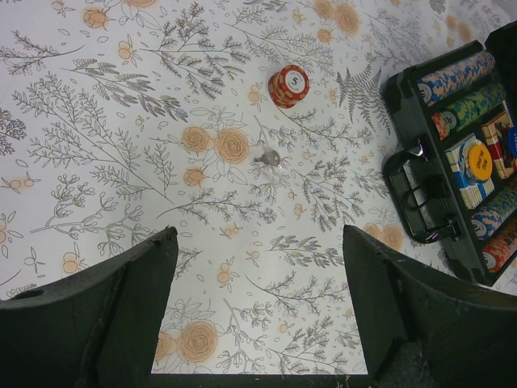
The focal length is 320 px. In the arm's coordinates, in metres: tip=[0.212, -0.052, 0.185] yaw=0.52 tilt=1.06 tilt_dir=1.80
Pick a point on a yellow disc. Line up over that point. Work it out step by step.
Yellow disc: pixel (480, 159)
Where the gripper would land: (177, 236)
Gap right in the picture ≈ 0.385 m
Gap up in the picture ≈ 0.101 m
Picture right, in the arm's axes = (cos(yaw), sin(yaw)) = (cos(0.52), sin(0.52)) = (0.868, 0.497)
Picture up, in the arm's axes = (-sin(yaw), cos(yaw)) = (-0.497, 0.868)
Move = gap right × picture right + gap up × picture up = 0.385 × (0.868, 0.497) + 0.101 × (-0.497, 0.868) = (0.284, 0.279) m
Goal = tip + move = (0.212, -0.052) + (0.284, 0.279) = (0.496, 0.227) m
Length of the move = √(0.284² + 0.279²) = 0.398 m
Already lined up (within 0.02 m)? 0.398 ≥ 0.02, so no
